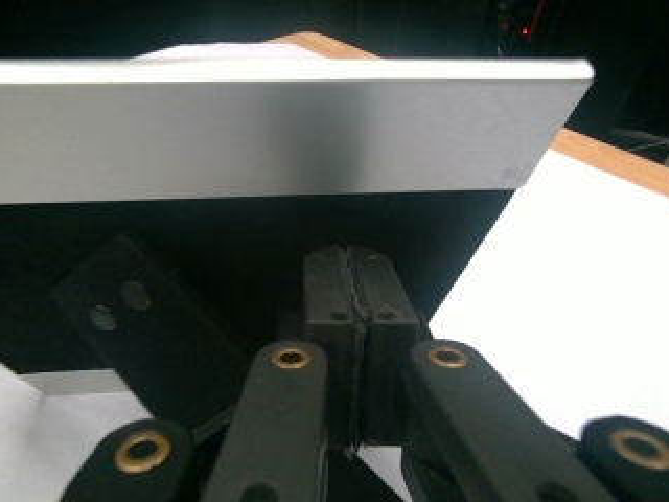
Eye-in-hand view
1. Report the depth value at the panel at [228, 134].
92 millimeters
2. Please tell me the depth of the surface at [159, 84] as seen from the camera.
81 millimeters
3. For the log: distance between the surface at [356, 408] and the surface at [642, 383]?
201 millimeters
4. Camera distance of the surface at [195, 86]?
82 millimeters
